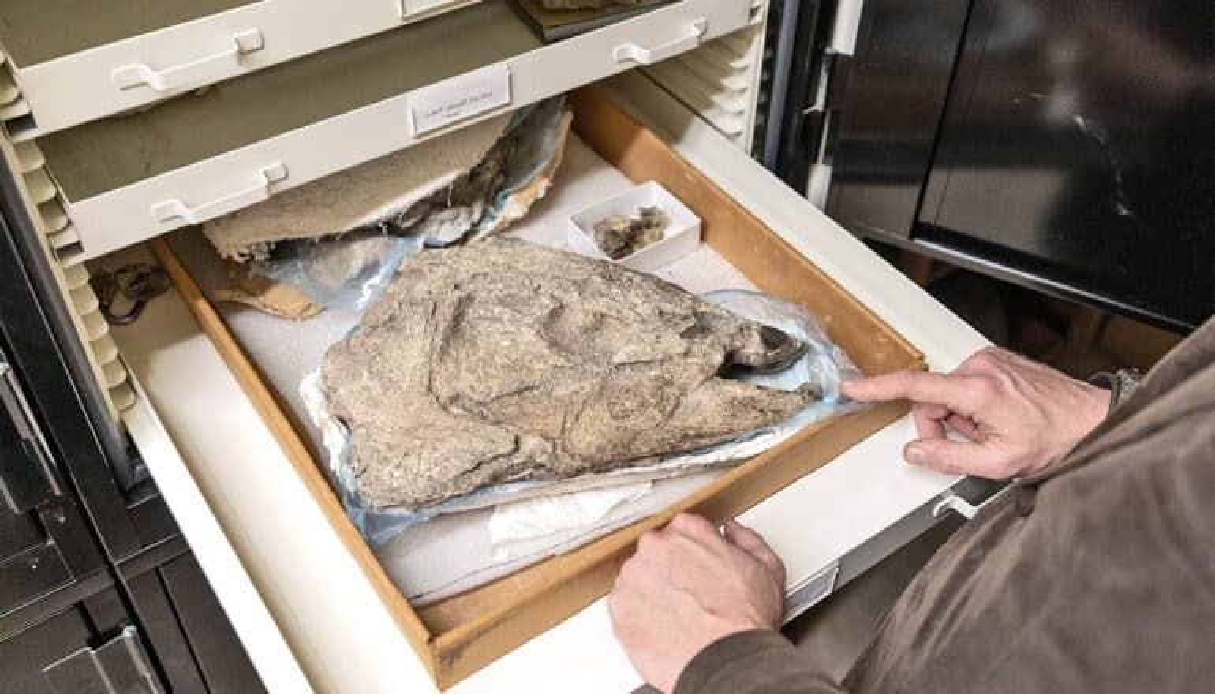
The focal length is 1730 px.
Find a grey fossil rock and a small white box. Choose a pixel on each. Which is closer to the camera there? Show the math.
Grey fossil rock: at (540, 371), depth ≈ 132.3 cm
Small white box: at (628, 207), depth ≈ 159.1 cm
Depths: 132.3 < 159.1
Closer: grey fossil rock
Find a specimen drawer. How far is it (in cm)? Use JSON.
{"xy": [592, 563], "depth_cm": 121.7}
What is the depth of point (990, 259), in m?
1.461
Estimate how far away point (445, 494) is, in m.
1.272
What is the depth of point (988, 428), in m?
1.314
